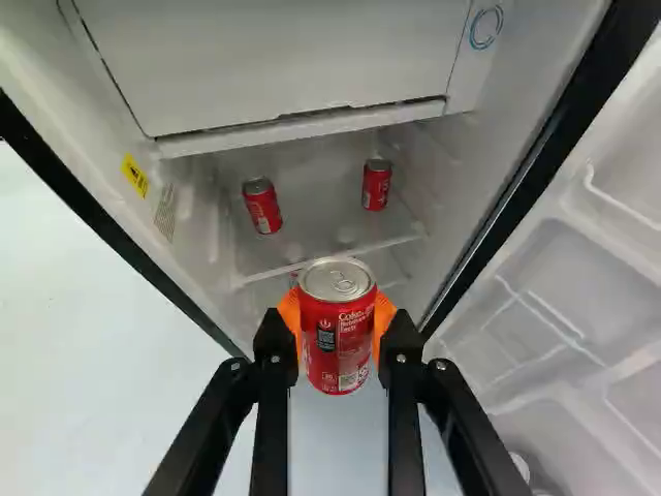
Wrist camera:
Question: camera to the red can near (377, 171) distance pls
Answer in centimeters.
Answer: About 47.6 cm.

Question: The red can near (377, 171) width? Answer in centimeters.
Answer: About 5.4 cm.

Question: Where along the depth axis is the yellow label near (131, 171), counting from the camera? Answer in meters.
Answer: About 0.209 m.

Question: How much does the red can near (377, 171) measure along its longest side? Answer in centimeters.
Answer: About 10.3 cm.

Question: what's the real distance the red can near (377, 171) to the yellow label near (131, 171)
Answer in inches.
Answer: About 14.9 in.

